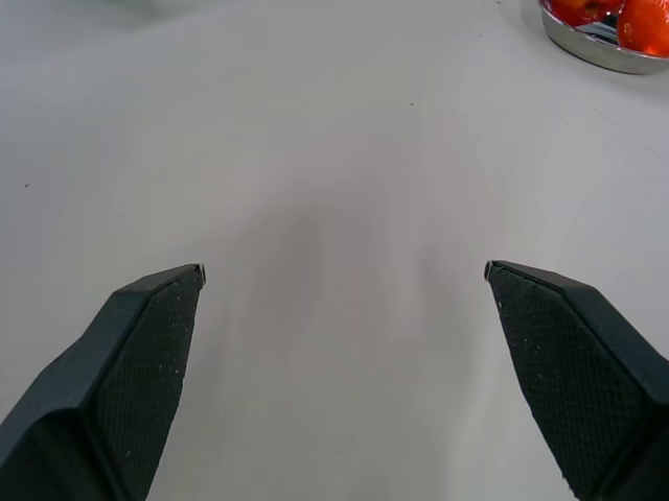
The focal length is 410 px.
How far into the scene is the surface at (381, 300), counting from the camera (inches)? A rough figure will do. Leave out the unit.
7

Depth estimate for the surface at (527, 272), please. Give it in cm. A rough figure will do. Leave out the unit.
9

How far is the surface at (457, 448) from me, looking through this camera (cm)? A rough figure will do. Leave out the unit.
13

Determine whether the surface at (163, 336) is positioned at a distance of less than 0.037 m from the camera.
nope

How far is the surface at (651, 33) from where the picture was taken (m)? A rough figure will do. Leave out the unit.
0.33

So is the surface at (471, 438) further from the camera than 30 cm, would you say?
nope

